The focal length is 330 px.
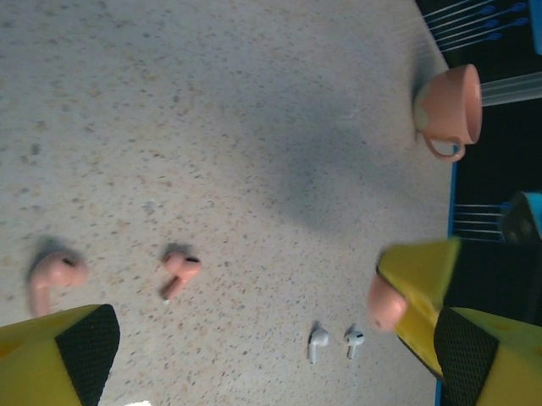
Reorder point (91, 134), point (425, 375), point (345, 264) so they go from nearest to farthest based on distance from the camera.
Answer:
1. point (91, 134)
2. point (345, 264)
3. point (425, 375)

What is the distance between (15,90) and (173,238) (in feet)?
0.360

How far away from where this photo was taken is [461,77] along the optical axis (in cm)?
46.0

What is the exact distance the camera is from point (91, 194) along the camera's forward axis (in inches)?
6.77

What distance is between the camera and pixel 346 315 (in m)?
0.370

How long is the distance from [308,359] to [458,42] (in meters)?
0.624

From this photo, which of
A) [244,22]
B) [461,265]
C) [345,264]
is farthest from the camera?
[345,264]

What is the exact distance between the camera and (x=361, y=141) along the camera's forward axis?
0.393 m

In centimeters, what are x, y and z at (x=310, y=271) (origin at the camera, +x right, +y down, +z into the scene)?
(3.8, 6.6, 31.8)

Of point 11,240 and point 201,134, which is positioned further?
point 201,134

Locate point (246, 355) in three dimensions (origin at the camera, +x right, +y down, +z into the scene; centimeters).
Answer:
(-1.9, 12.0, 25.6)

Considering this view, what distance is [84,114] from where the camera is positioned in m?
0.169

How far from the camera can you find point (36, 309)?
5.99 inches

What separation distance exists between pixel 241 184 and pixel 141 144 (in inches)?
3.24

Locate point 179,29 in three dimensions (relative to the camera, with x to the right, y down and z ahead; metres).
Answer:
(-0.059, -0.112, 0.211)

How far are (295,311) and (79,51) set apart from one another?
252mm

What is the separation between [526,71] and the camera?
0.662m

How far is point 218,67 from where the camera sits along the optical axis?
23.4cm

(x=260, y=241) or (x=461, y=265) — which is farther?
(x=260, y=241)

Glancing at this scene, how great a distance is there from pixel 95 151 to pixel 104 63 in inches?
1.92

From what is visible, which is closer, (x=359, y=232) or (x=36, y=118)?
(x=36, y=118)

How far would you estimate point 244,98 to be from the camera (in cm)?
25.2

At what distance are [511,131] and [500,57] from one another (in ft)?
0.522
